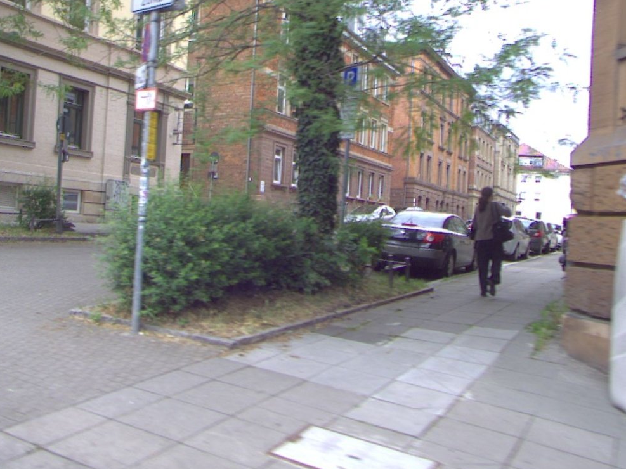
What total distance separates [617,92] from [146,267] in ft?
14.8

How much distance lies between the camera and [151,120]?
18.7 ft

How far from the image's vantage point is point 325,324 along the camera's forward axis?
675 cm

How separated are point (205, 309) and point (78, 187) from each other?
14496 mm

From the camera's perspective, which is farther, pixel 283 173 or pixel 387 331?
pixel 283 173

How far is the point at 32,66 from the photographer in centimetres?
1746

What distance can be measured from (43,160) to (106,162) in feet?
8.39

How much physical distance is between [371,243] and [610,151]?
15.1 feet

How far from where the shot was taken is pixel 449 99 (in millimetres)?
6258

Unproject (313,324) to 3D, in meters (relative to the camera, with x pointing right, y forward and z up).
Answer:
(-0.02, 6.68, -0.92)

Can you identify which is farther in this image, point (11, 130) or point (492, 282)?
point (11, 130)

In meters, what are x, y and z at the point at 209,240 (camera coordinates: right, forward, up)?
(-1.00, 5.93, -0.05)

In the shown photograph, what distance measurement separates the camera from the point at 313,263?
799cm

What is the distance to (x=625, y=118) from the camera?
580 cm

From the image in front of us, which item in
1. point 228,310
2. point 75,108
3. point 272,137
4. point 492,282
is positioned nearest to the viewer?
point 228,310

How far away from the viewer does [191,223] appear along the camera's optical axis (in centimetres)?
583

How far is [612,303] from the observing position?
18.7 ft

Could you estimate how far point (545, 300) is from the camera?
9783 mm

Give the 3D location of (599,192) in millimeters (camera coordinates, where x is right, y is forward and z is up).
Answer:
(2551, 5865, 367)

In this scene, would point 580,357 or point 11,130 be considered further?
point 11,130

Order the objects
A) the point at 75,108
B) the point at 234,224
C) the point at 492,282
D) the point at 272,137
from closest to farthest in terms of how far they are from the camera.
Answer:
1. the point at 234,224
2. the point at 492,282
3. the point at 75,108
4. the point at 272,137

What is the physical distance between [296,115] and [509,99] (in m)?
3.01

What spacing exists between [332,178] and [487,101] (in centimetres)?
228
